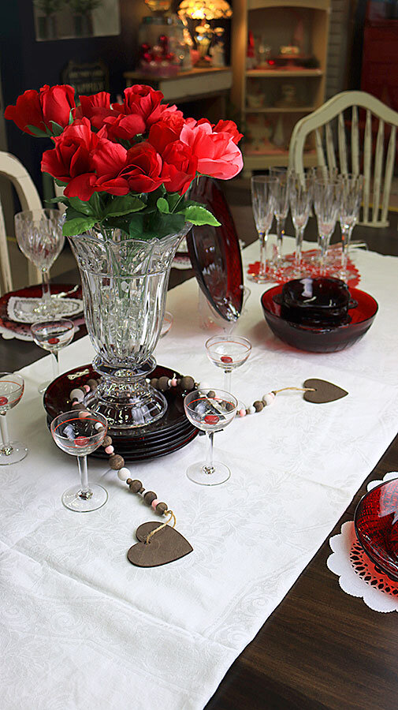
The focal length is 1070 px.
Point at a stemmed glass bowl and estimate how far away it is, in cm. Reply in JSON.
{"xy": [80, 446], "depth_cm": 126.7}
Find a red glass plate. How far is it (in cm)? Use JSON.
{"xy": [217, 253], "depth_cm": 168.3}
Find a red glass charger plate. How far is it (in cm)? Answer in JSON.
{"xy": [138, 437], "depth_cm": 137.8}
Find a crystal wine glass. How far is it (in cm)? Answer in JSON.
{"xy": [41, 246], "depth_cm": 175.6}
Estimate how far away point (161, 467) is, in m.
1.384
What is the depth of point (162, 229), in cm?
131.3
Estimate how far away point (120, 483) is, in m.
1.354
